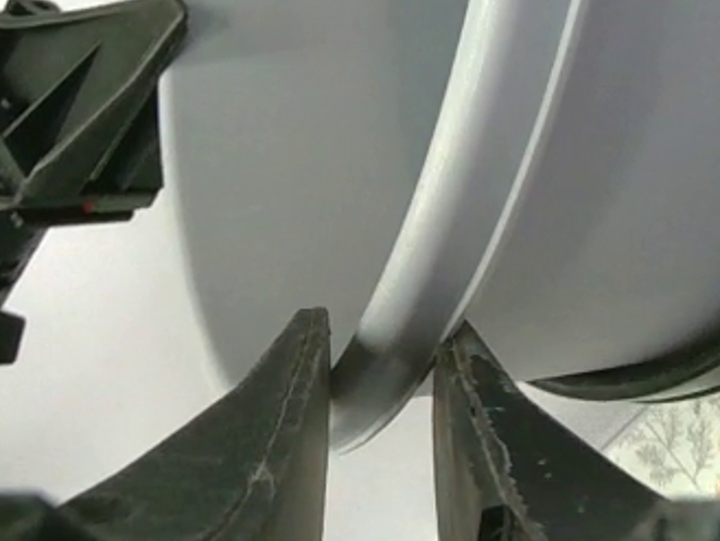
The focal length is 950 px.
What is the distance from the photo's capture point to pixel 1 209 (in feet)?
1.044

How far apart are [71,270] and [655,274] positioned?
0.609m

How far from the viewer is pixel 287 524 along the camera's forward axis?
7.2 centimetres

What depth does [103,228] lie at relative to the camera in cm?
69.7

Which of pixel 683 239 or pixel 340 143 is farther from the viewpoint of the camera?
pixel 340 143

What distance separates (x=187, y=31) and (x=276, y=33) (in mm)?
30

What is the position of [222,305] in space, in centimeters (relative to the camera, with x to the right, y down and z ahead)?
(-4.0, 1.0, 28.2)

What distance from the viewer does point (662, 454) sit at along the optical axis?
765mm

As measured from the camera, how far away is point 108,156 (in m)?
0.326

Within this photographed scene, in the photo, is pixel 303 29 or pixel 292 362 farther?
pixel 303 29

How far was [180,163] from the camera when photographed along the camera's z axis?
0.313m

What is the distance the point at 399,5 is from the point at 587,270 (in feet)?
0.606

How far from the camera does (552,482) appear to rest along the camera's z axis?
0.081 metres

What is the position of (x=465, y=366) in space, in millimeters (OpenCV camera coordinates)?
(13, 12, 116)

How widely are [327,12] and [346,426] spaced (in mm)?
197

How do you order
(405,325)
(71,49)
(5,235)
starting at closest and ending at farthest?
1. (405,325)
2. (71,49)
3. (5,235)

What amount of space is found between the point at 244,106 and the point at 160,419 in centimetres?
52.5

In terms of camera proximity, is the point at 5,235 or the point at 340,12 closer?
the point at 340,12

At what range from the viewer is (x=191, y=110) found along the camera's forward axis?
1.022 ft

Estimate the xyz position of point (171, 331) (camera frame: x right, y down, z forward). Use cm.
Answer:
(-14.7, 4.7, 75.2)

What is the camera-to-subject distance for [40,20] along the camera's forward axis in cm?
32.3

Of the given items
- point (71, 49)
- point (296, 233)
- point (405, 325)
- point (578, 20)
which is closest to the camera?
point (578, 20)
